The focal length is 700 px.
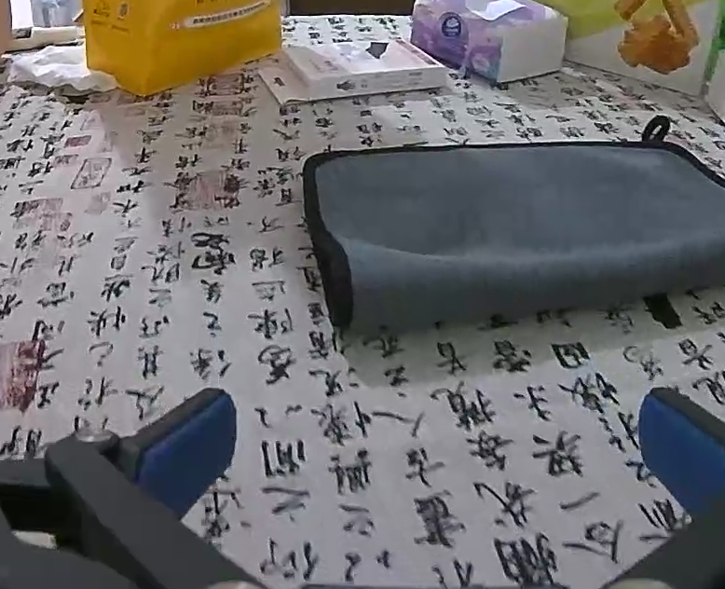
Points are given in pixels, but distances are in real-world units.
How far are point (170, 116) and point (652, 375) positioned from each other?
1.412 feet

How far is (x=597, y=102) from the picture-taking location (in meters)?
0.615

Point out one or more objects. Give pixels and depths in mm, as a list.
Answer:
- folded grey towel (541, 229): 395 mm
- bench (70, 257): 396 mm

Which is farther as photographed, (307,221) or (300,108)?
(300,108)

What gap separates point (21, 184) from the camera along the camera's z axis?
465 mm

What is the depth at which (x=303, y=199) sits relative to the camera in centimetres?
45.5

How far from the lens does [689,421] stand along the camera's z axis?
0.118 metres

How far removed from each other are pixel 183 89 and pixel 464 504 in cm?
48.3

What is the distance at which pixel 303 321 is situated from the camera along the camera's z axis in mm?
358

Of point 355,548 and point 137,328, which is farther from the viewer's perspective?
point 137,328

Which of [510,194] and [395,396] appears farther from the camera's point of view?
[510,194]

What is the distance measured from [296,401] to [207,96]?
0.379 meters

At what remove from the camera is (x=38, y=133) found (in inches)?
20.91

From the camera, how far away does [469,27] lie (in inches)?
24.58

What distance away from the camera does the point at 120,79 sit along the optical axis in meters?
0.598

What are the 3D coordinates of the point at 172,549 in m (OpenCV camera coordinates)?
(-0.021, 0.028, 0.071)

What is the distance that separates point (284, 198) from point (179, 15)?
233 millimetres

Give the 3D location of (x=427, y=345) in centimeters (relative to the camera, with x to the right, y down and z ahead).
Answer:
(3.2, 2.5, 34.4)
